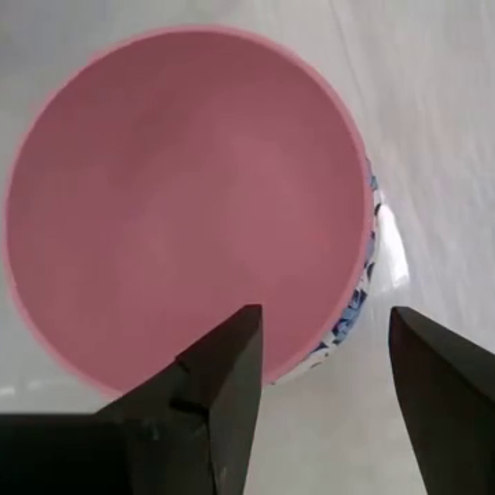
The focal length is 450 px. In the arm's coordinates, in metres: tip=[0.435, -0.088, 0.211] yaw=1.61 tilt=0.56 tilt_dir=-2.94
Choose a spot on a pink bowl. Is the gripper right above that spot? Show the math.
Pink bowl: pixel (128, 227)
Where the gripper would land: (322, 330)
Offset right in the picture ≈ -0.096 m
Offset up in the picture ≈ 0.051 m
Picture right, in the arm's axes = (cos(yaw), sin(yaw)) = (cos(1.61), sin(1.61)) = (-0.039, 0.999)
Picture up, in the arm's axes = (-sin(yaw), cos(yaw)) = (-0.999, -0.039)
Move = offset right × picture right + offset up × picture up = -0.096 × (-0.039, 0.999) + 0.051 × (-0.999, -0.039) = (-0.047, -0.098) m
Target = tip + move = (0.435, -0.088) + (-0.047, -0.098) = (0.388, -0.186) m
Distance to move = √((-0.047)² + (-0.098)²) = 0.109 m
Lined up (within 0.02 m)? 0.109 ≥ 0.02, so no
